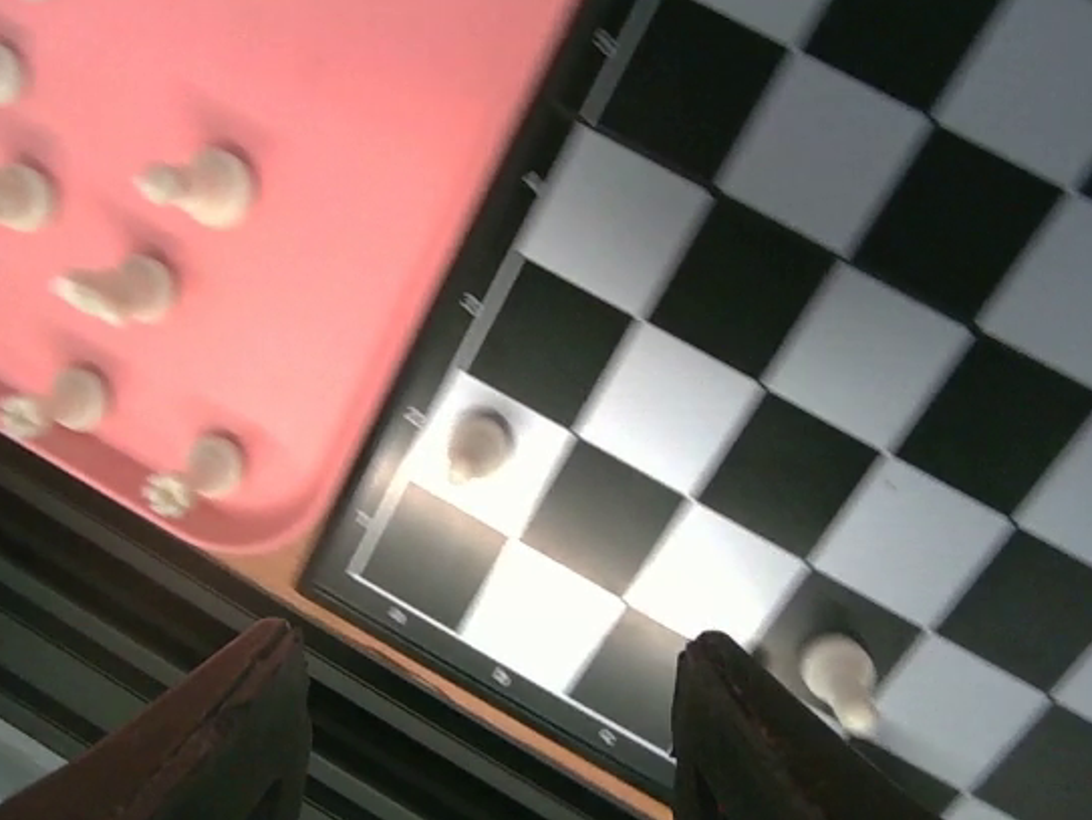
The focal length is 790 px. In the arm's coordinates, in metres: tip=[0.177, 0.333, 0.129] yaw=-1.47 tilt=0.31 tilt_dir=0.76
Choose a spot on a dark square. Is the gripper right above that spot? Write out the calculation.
Dark square: pixel (1004, 414)
Where the gripper would land: (578, 448)
Gap right in the image ≈ 0.093 m
Gap up in the image ≈ 0.014 m
Image right, in the arm's axes = (cos(yaw), sin(yaw)) = (cos(-1.47), sin(-1.47)) = (0.101, -0.995)
Image up, in the arm's axes = (-sin(yaw), cos(yaw)) = (0.995, 0.101)
Move = gap right × image right + gap up × image up = 0.093 × (0.101, -0.995) + 0.014 × (0.995, 0.101) = (0.023, -0.091) m
Target = tip + move = (0.177, 0.333) + (0.023, -0.091) = (0.200, 0.242) m
Length of the move = √(0.023² + (-0.091)²) = 0.094 m
Lined up (within 0.02 m)? 0.094 ≥ 0.02, so no
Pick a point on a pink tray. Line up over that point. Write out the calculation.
Pink tray: pixel (369, 49)
Where the gripper would land: (578, 448)
Gap right in the image ≈ -0.055 m
Gap up in the image ≈ 0.095 m
Image right, in the arm's axes = (cos(yaw), sin(yaw)) = (cos(-1.47), sin(-1.47)) = (0.101, -0.995)
Image up, in the arm's axes = (-sin(yaw), cos(yaw)) = (0.995, 0.101)
Move = gap right × image right + gap up × image up = -0.055 × (0.101, -0.995) + 0.095 × (0.995, 0.101) = (0.089, 0.064) m
Target = tip + move = (0.177, 0.333) + (0.089, 0.064) = (0.266, 0.397) m
Length of the move = √(0.089² + 0.064²) = 0.110 m
Already lined up (within 0.02 m)? 0.110 ≥ 0.02, so no
